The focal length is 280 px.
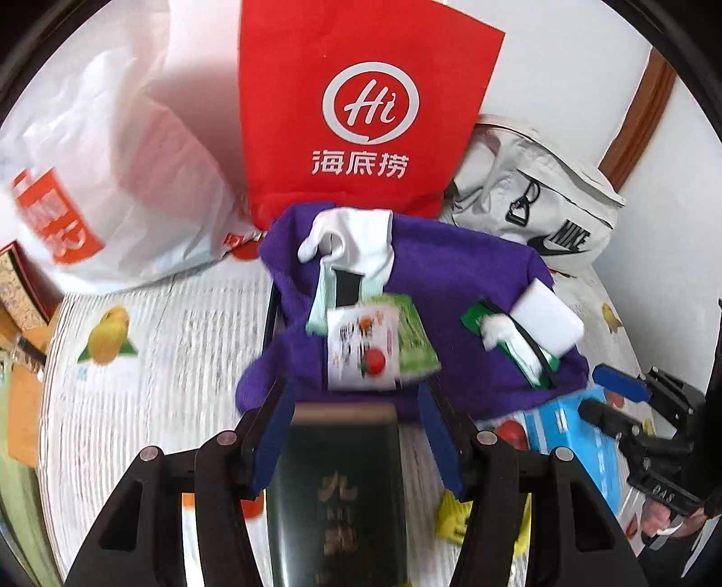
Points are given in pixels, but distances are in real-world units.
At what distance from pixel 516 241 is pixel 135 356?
46.6 cm

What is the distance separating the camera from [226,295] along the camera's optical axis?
24.8cm

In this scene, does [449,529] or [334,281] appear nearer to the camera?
[449,529]

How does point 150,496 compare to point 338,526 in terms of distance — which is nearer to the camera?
point 150,496

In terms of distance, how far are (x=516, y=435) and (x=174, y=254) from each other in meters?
0.370

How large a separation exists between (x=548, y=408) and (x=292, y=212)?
0.315 m

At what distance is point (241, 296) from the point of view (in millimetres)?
251

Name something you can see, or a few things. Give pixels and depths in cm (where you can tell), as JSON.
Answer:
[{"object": "blue box", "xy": [573, 434], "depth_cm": 17.0}, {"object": "yellow packet", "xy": [456, 519], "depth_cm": 15.3}, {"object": "white plastic bag", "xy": [113, 181]}, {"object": "dark green box", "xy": [339, 492], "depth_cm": 12.7}, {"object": "purple cloth", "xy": [456, 276], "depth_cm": 30.9}, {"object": "white Nike bag", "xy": [542, 203], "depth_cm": 27.4}]

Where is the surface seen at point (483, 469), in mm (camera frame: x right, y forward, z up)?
(36, 63, -44)

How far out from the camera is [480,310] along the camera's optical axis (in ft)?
0.928

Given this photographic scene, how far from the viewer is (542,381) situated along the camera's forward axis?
23.6 cm

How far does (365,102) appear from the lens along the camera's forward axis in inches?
7.43

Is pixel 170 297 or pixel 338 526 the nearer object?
pixel 338 526

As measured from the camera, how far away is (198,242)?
229 mm

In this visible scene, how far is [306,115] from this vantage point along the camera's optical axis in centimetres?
19.2

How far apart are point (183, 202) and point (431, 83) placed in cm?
24.0

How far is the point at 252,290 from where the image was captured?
25.7cm

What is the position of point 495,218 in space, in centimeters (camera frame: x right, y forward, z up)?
(17.6, 30.4, 12.0)
